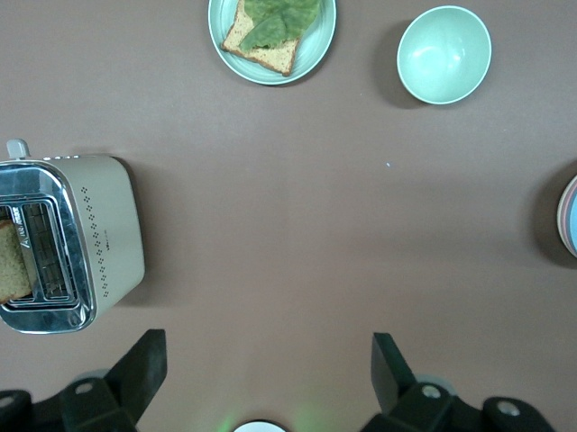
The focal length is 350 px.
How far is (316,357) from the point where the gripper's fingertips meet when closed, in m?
0.560

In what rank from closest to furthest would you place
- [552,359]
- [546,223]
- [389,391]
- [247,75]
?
1. [389,391]
2. [247,75]
3. [546,223]
4. [552,359]

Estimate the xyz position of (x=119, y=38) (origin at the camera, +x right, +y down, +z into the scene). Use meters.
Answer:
(-0.286, -0.303, 0.577)

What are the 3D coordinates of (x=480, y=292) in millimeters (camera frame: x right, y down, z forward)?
(345, 132, 634)

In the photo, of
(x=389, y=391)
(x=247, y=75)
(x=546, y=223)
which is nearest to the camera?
(x=389, y=391)

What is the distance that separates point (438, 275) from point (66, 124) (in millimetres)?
718

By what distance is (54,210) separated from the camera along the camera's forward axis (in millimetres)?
462

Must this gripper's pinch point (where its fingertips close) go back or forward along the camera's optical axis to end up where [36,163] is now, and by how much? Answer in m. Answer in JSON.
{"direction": "forward", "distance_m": 0.289}

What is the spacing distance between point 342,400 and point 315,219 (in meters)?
0.378

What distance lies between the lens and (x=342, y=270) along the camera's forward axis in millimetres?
641

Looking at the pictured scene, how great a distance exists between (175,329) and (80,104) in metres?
0.448

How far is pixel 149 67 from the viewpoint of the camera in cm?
58.4

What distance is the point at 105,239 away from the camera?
1.712ft

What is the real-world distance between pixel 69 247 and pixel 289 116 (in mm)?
384

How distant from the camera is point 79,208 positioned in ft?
1.553

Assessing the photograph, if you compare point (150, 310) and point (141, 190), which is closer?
point (141, 190)

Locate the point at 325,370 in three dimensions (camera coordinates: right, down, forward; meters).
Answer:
(0.068, 0.297, 0.685)

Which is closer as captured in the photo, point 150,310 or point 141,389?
point 141,389

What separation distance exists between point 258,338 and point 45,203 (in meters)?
0.426

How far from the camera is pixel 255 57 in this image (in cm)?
54.7

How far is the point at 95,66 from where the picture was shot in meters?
0.589

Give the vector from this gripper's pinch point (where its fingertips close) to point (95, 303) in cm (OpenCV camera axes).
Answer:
(-27.2, 5.8, 33.4)

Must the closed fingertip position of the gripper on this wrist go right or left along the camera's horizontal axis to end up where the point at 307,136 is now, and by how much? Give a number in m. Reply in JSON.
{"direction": "right", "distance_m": 0.038}

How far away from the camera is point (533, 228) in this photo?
604mm

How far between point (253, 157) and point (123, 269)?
286 millimetres

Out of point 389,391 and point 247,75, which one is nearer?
point 389,391

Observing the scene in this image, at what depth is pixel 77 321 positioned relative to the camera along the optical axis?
50.3cm
